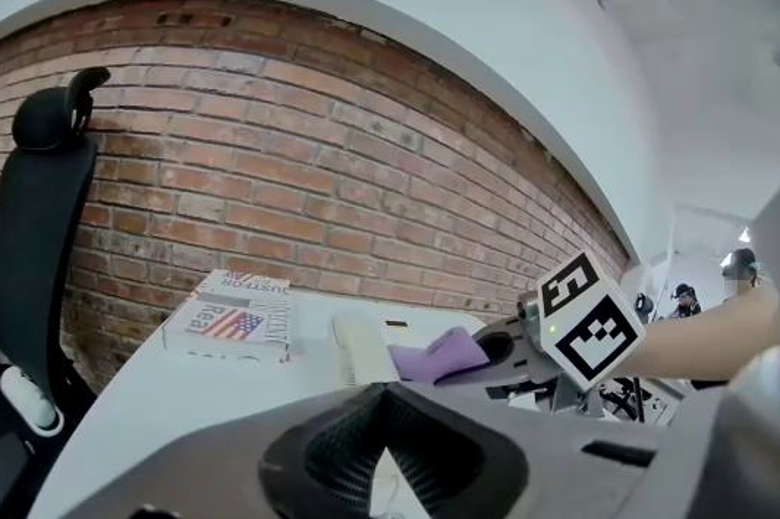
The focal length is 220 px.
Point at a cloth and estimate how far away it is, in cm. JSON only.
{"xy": [430, 356], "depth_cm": 21.7}
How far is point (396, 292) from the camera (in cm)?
64.7
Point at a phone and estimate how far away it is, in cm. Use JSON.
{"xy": [357, 349], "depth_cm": 22.9}
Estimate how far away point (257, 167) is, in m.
0.432
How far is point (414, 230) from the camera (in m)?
0.608
